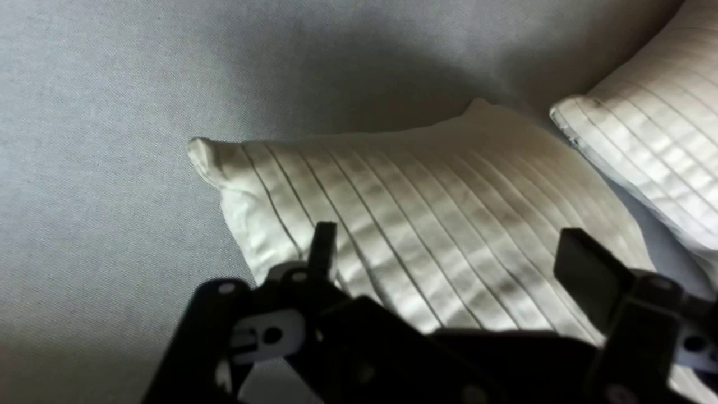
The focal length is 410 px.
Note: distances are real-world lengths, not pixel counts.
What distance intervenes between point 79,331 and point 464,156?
0.962ft

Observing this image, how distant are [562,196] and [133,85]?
1.052 feet

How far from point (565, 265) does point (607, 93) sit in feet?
0.64

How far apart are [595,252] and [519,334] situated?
5.8cm

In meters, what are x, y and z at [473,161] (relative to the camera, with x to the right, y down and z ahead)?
(0.058, -0.021, 0.213)

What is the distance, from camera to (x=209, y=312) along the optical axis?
0.10 m

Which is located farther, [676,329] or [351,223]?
[351,223]

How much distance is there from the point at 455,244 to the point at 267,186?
8.8 cm

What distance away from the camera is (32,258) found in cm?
30.0

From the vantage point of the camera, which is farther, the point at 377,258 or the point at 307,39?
the point at 307,39

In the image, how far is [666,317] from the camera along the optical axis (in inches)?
3.65

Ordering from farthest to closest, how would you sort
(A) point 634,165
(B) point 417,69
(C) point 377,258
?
(B) point 417,69, (A) point 634,165, (C) point 377,258

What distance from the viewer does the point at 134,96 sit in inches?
12.86

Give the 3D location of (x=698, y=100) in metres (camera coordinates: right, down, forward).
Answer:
(0.213, -0.065, 0.262)

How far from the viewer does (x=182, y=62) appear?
0.34 metres

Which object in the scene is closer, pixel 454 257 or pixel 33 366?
pixel 454 257

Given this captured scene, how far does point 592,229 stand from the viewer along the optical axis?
0.671ft

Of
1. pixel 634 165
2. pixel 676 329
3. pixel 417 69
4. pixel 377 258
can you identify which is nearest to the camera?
pixel 676 329

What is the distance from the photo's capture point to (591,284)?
13.6cm

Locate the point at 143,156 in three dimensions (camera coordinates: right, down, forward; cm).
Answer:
(-17.1, -3.6, 32.1)

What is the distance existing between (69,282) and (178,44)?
0.20m

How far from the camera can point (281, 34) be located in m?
0.35

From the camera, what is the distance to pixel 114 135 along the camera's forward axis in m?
0.32
